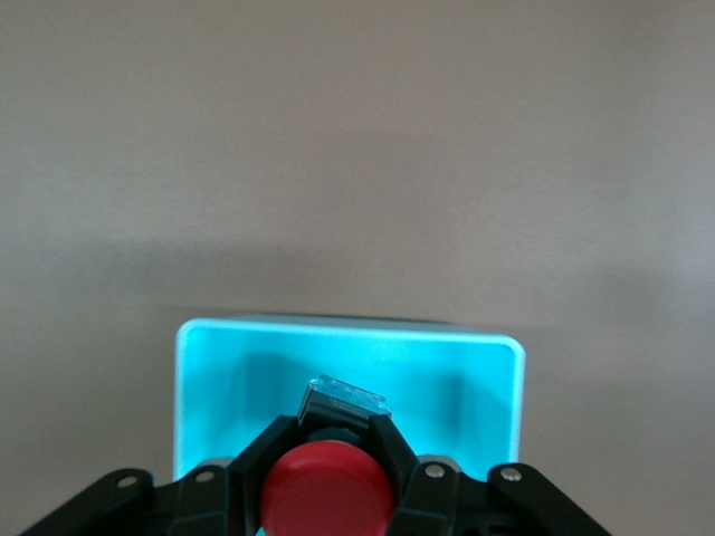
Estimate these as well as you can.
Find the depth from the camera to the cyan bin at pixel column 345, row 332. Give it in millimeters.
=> Around 184 millimetres.
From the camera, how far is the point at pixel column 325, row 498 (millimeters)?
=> Around 112 millimetres.
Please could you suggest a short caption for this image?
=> Gripper over a cyan container
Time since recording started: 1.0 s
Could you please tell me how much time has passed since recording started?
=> It has been 1.0 s since recording started.
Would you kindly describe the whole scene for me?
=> A bright cyan container with rounded corners sits against a plain, greyish-beige surface. In front of it, at the bottom of the view, are black gripper parts with a round red piece in the middle. A small dark item with a clear, bluish end shows just above the red piece.
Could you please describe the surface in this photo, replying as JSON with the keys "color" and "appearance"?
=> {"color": "greyish beige", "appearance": "plain and smooth, with soft shadows"}
